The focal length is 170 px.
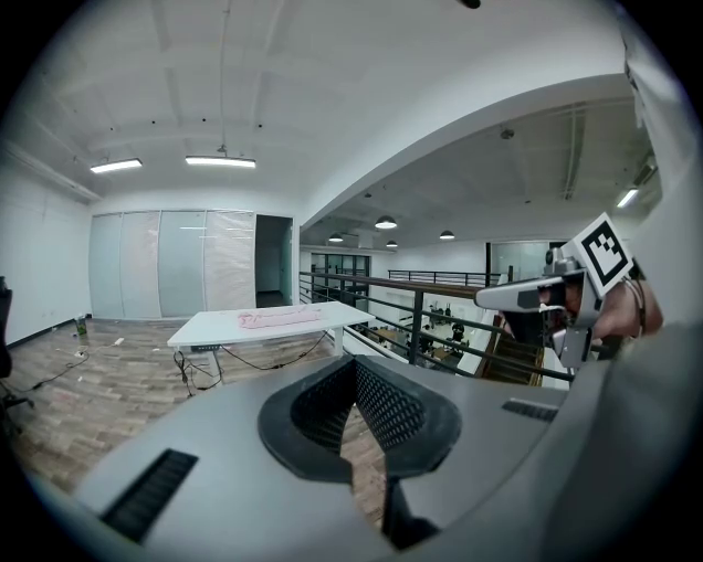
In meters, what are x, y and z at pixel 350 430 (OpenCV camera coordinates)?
(-0.004, 1.028, 0.914)

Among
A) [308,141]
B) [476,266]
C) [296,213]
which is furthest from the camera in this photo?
[476,266]

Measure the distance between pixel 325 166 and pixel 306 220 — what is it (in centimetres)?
130.4

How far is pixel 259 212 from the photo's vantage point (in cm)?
340.8

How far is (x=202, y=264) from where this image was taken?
2854mm

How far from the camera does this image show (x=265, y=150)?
276.4cm

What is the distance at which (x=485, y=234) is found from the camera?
5.115 metres

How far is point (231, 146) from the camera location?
235.1 centimetres

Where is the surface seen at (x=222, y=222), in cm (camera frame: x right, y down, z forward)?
(-288.5, -130.0, 302.1)

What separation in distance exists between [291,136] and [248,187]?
157.4 cm

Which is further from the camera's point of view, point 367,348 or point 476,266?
point 476,266

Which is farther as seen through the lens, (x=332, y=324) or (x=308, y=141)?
(x=308, y=141)

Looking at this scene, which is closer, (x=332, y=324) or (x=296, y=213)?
(x=332, y=324)

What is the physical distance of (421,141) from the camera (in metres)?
1.092

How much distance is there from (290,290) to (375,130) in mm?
3811

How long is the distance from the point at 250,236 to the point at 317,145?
2.508 m

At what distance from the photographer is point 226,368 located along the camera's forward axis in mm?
1503

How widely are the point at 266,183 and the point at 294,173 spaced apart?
2.482 feet

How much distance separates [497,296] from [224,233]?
170.15 inches

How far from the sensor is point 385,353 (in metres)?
1.643

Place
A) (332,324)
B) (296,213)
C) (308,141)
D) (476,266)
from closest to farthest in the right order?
(332,324)
(308,141)
(296,213)
(476,266)

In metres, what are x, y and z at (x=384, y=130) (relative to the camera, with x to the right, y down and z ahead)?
(0.345, -1.586, 1.353)

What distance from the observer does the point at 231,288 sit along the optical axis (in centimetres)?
324.7
